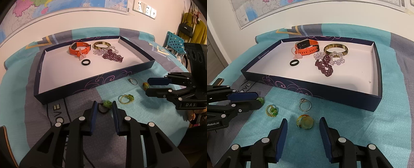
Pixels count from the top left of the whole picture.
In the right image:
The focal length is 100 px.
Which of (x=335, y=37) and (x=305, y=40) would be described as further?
(x=305, y=40)

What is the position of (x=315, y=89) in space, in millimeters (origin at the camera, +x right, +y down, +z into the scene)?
(7, 7, 141)

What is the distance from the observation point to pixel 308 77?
7.60 inches

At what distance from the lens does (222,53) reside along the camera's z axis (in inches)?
37.42

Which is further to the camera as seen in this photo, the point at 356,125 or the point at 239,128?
the point at 239,128

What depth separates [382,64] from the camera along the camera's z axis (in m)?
0.188

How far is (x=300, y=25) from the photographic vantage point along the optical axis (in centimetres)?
38.8

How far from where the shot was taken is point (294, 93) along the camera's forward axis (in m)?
0.171

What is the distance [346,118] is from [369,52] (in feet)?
0.639

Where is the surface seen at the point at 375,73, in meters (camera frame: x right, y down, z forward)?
(0.122, -0.023, 0.167)

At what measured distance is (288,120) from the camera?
5.29 inches

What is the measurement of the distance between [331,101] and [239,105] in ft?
0.466

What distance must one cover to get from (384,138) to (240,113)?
9.38 inches

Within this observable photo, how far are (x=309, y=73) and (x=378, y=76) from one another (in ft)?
0.414

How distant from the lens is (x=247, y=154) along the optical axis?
0.054 metres

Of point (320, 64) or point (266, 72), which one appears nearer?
point (320, 64)

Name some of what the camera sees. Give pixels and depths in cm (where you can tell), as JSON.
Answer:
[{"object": "silver ring", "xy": [305, 105]}, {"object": "dark blue tray", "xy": [337, 95], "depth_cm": 12.9}, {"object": "yellow flower ring", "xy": [305, 122]}, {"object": "green-yellow bead ring", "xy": [272, 111]}]

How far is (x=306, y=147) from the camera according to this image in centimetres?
10.3
